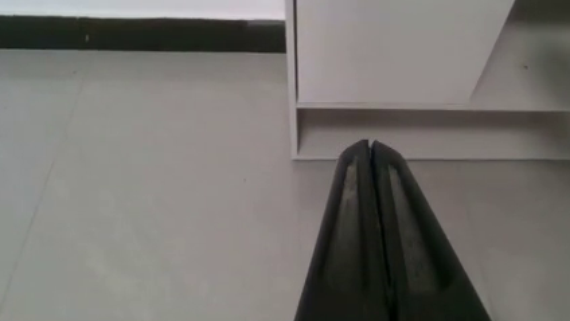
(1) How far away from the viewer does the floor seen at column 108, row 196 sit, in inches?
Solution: Roughly 29.8 in
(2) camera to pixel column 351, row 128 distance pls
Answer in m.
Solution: Roughly 0.765 m
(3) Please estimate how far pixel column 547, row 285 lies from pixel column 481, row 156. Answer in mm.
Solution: Roughly 245 mm
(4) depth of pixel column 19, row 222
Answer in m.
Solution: Roughly 0.740 m
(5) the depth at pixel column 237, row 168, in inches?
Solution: Roughly 30.6 in
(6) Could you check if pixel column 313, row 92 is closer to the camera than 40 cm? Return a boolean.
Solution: False
